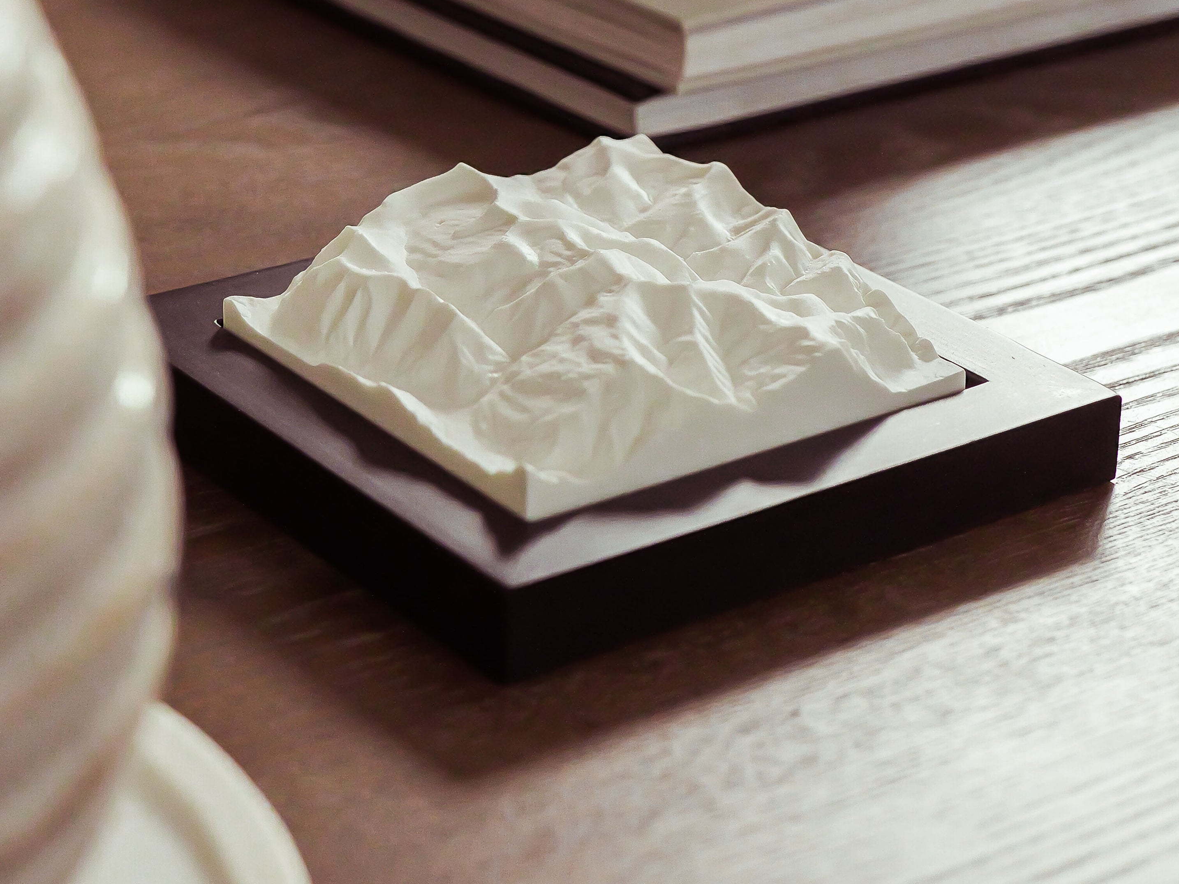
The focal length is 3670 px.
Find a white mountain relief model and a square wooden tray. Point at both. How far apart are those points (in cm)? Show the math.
White mountain relief model: pixel (589, 327), depth ≈ 76.3 cm
Square wooden tray: pixel (622, 536), depth ≈ 72.8 cm
Gap across the image ≈ 4.1 cm
Depth gap = 76.3 − 72.8 = 3.5 cm
Distance = √(gap across the image² + depth gap²) = √(4.1² + 3.5²) = 5.4 cm
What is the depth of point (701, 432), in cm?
74.9
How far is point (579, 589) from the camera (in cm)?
72.0
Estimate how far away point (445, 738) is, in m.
0.71
